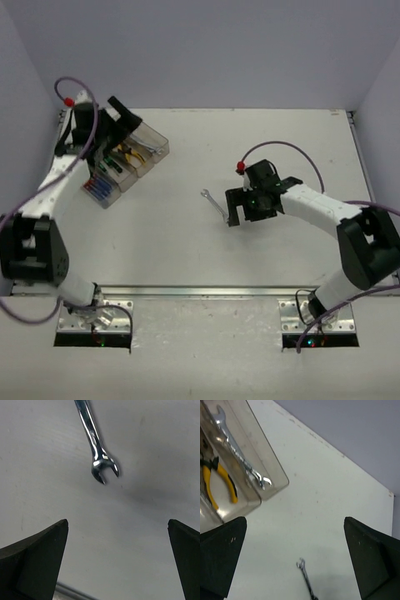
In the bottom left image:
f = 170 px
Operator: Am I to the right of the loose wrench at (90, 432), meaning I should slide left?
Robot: yes
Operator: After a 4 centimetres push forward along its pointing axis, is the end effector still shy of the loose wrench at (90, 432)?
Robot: yes
